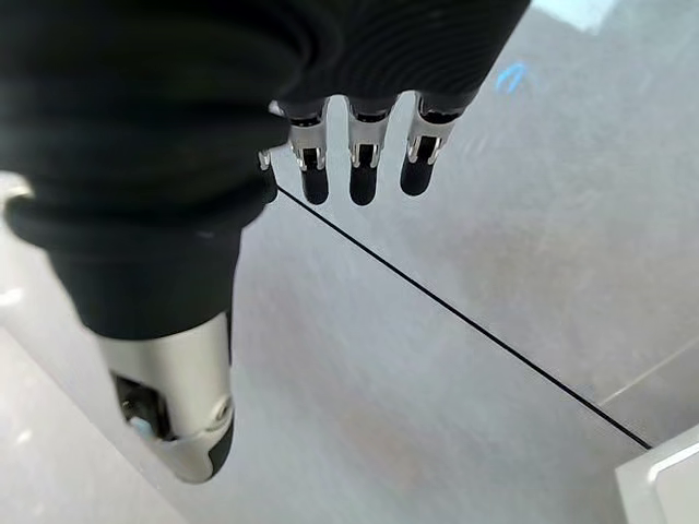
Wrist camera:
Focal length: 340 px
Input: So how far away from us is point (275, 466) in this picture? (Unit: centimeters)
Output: about 62 cm
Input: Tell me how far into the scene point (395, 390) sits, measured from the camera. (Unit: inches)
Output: about 17 in
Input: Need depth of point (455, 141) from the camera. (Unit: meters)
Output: about 0.35 m
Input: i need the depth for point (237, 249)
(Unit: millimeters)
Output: about 65 mm
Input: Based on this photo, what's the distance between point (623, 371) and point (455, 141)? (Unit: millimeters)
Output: about 270 mm
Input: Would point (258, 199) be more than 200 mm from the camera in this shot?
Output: no
